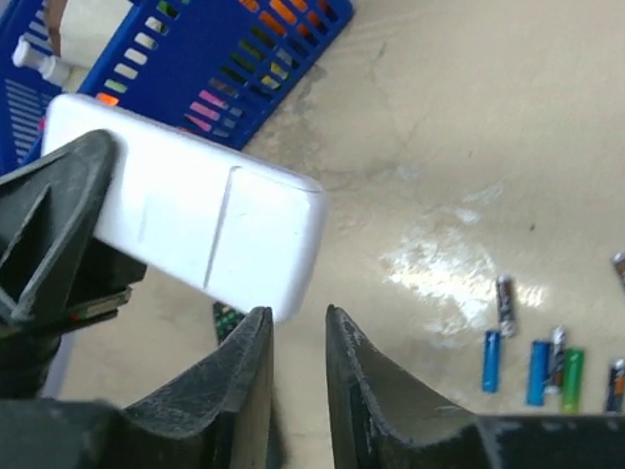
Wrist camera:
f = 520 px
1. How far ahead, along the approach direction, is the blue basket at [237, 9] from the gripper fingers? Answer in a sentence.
The remaining forward travel before the fingers are even with the blue basket at [237, 9] is 377 millimetres.
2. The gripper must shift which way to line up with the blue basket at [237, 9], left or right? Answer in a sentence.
To center on the blue basket at [237, 9], the arm must translate left.
